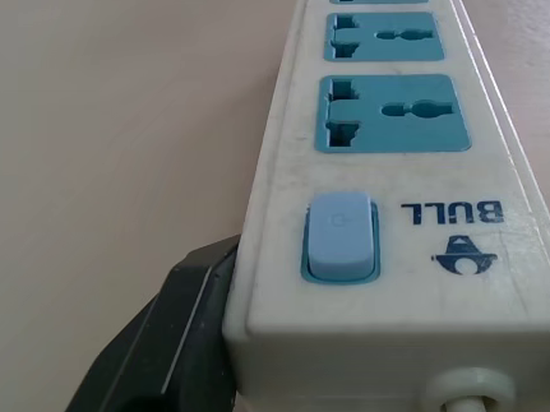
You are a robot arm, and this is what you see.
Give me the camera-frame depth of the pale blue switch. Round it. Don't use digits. eight centimetres
